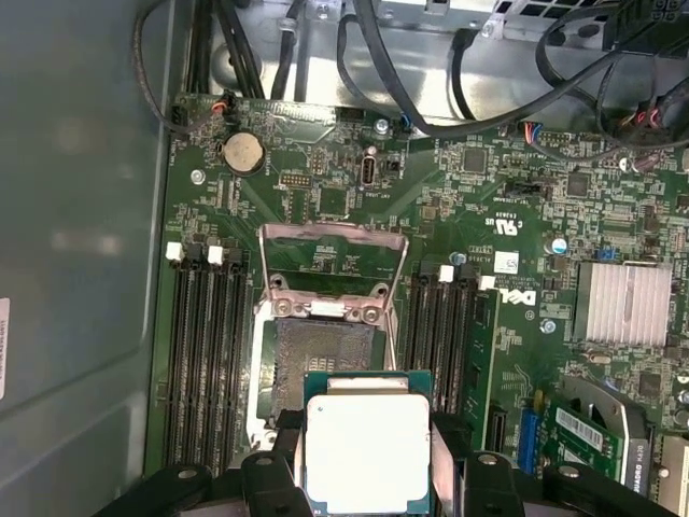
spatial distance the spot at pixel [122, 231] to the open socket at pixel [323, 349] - 11.3cm
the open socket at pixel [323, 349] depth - 22.7cm
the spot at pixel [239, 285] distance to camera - 22.6cm
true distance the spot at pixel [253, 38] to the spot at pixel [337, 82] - 5.5cm
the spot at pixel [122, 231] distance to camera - 19.0cm
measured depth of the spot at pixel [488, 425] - 22.8cm
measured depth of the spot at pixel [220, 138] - 22.7cm
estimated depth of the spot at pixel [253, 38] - 24.3cm
